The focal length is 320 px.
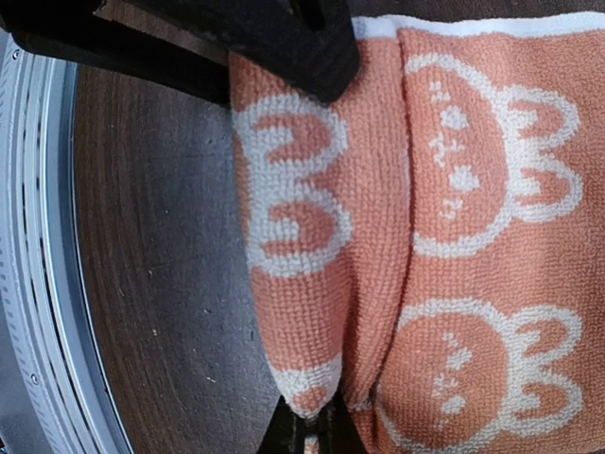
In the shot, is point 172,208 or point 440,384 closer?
point 440,384

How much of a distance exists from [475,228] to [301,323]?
0.158 feet

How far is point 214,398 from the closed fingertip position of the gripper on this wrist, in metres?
0.055

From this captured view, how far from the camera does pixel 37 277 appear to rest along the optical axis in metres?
0.167

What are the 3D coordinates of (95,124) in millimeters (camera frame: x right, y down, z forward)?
(-111, -53, 137)

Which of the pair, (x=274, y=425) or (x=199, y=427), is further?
(x=199, y=427)

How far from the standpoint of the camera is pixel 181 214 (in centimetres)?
11.9

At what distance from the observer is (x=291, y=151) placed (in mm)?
65

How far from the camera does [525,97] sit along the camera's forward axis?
0.067m

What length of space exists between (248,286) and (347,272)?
0.050m

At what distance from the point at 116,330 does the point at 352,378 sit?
4.93 inches

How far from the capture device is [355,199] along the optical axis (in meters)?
0.071

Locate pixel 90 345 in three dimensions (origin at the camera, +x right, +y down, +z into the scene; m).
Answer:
(-0.133, 0.074, 0.156)

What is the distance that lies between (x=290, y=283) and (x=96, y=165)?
0.132 m

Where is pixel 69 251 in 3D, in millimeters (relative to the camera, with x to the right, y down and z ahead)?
(-145, 16, 158)

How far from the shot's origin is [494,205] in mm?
72

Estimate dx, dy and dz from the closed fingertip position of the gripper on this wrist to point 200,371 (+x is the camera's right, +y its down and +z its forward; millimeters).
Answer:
(-47, 8, 30)

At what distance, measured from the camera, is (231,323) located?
0.115m

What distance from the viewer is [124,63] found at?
0.206 ft

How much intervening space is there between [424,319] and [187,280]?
0.292 ft

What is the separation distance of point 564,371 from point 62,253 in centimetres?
24.7

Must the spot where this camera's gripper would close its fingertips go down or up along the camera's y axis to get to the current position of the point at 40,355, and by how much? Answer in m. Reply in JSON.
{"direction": "down", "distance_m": 0.048}

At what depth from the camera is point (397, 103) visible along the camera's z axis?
0.073 meters

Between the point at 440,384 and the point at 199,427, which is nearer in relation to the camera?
the point at 440,384

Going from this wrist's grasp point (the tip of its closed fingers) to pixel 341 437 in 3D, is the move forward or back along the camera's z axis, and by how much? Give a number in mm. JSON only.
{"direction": "back", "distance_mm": 31}
